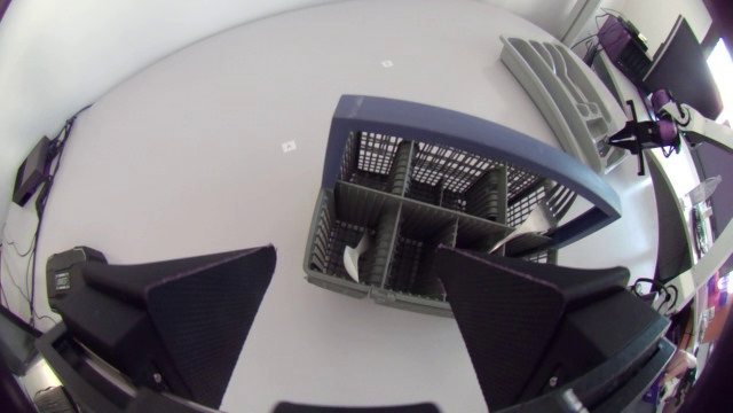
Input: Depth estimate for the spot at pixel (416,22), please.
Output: Around 496 mm
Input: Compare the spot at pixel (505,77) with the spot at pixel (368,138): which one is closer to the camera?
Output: The spot at pixel (368,138)
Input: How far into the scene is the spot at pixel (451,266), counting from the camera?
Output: Around 91 mm
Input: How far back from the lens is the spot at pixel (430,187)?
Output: Around 304 mm
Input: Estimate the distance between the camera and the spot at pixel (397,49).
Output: Around 445 mm
